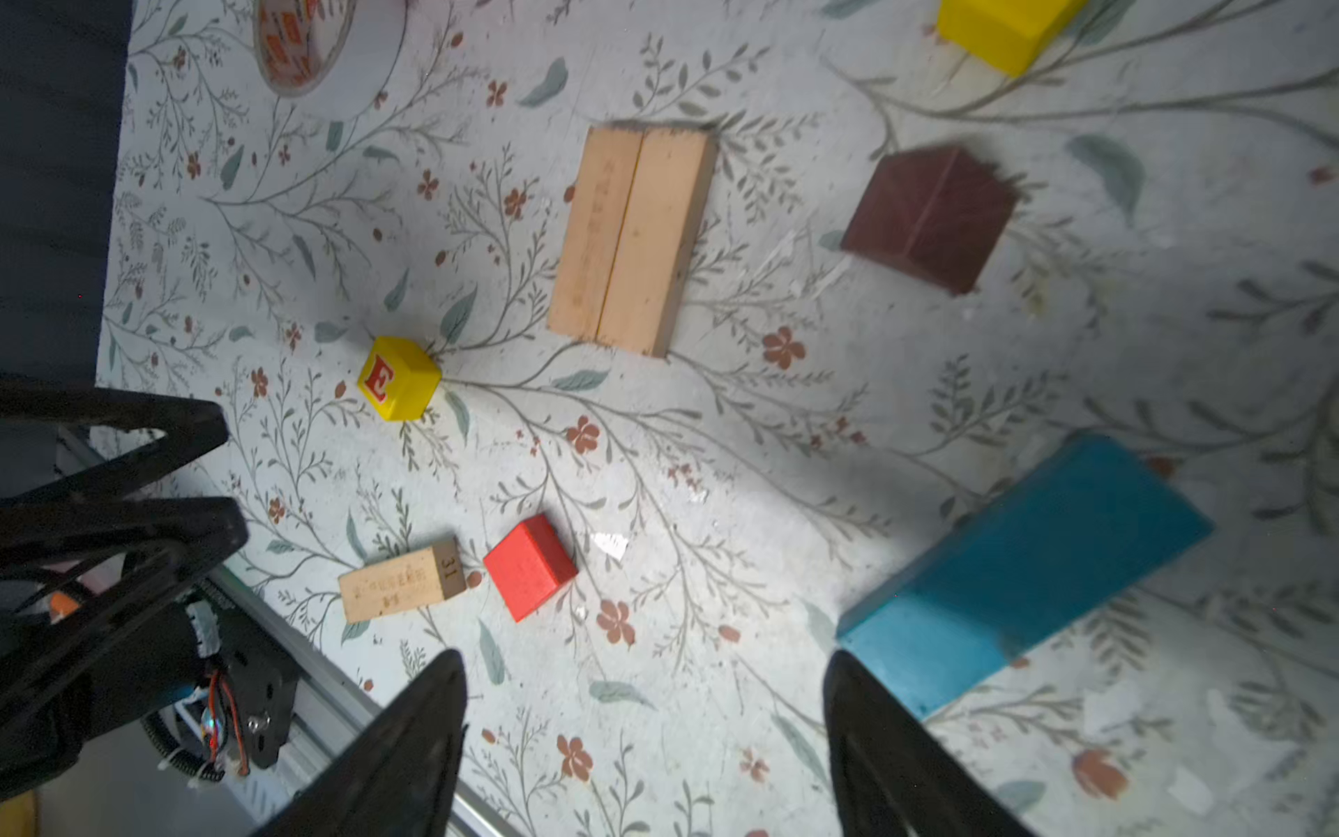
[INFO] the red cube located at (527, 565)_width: 1.3 inches
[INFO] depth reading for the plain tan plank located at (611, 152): 6.9 inches
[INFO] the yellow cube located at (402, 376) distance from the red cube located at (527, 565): 4.0 inches
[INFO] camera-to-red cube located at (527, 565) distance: 7.7 inches
